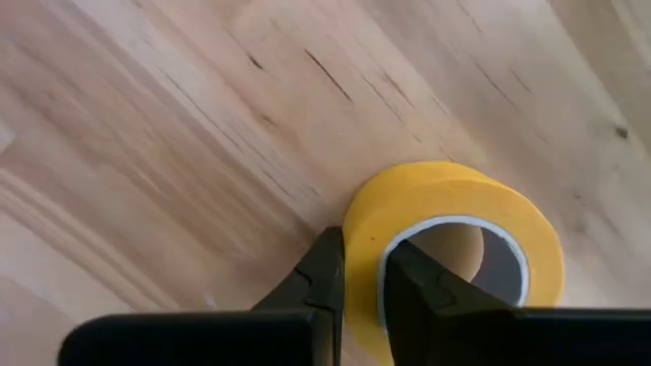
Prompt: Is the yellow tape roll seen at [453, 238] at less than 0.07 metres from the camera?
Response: nope

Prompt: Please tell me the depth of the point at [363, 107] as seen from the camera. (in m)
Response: 0.099 metres

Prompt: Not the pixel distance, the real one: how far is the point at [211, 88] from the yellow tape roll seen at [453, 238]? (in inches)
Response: 3.5 inches

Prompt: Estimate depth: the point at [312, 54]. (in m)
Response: 0.094 metres

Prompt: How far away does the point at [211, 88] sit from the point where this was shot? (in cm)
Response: 9.3 centimetres

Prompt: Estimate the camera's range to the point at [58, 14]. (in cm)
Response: 8.5 centimetres

